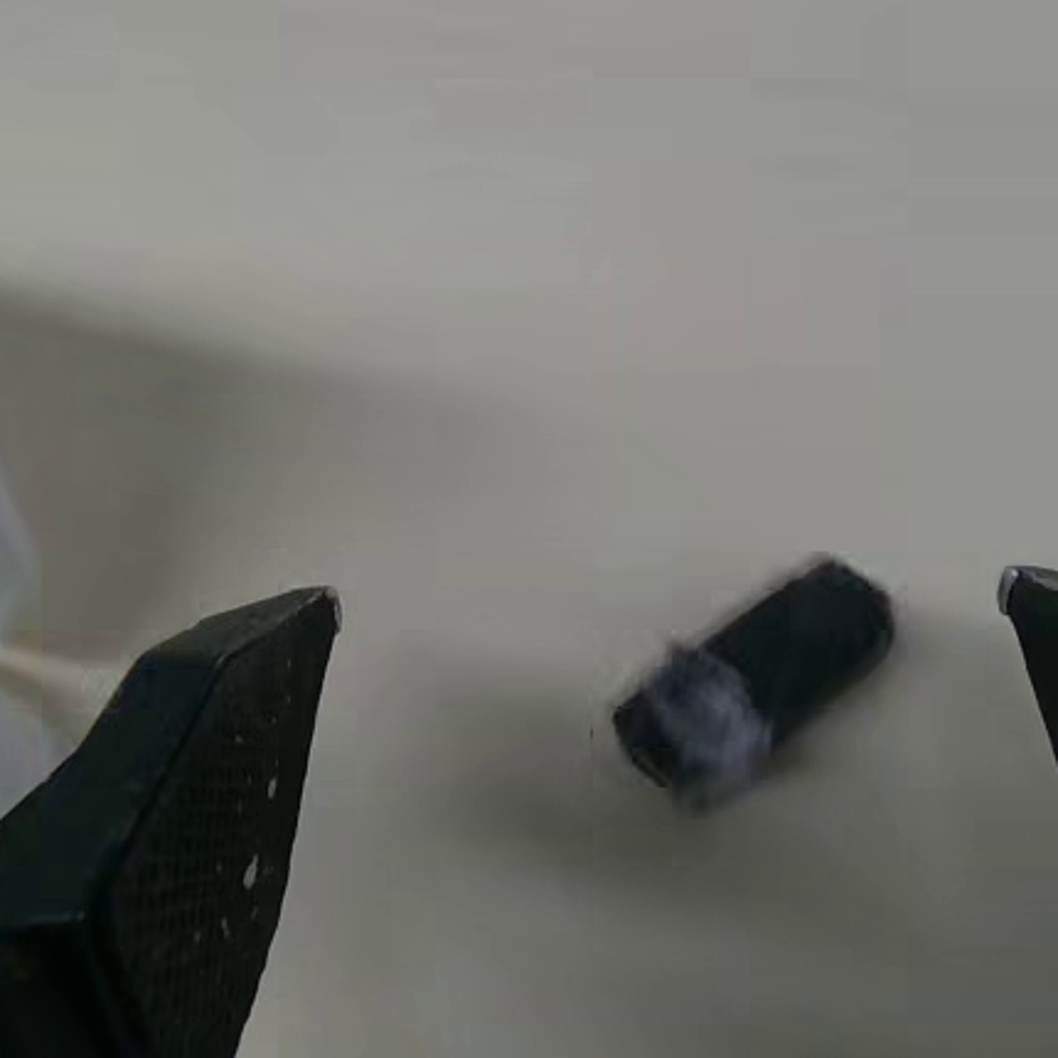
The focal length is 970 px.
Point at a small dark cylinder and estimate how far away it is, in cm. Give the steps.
Position in the image: (754, 675)
Opposite edges: (649, 778), (858, 574)
Apparent span = sqrt((858 - 649)^2 + (778 - 574)^2) = 292 px
True span ≈ 3.8 cm
Depth = focal length * true span / apparent span = 970 * 3.8 / 292 = 12.6 cm
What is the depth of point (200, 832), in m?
0.067
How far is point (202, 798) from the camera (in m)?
0.068
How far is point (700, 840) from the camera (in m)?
0.116
